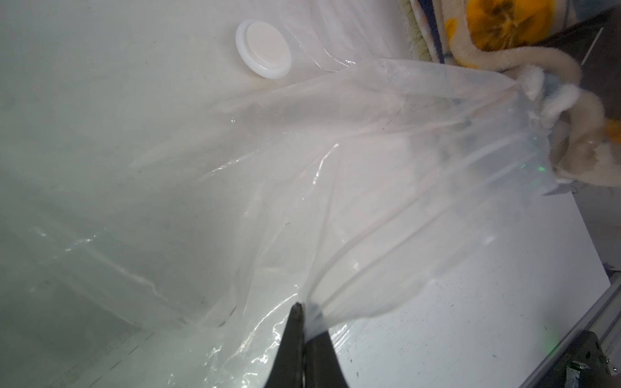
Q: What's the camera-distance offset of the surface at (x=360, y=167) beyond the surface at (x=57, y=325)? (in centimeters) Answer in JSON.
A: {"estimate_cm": 10.6}
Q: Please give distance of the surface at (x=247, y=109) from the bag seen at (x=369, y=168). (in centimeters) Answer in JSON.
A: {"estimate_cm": 13.6}
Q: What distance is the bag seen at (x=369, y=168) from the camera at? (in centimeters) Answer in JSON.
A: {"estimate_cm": 23.7}
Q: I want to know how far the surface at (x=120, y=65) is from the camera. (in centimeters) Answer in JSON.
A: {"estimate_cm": 16.4}
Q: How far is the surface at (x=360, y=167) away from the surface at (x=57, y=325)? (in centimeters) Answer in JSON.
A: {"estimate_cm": 24.7}
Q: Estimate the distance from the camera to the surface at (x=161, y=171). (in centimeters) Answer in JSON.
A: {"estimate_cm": 16.0}
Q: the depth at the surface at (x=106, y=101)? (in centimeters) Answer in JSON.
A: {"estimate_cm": 15.6}
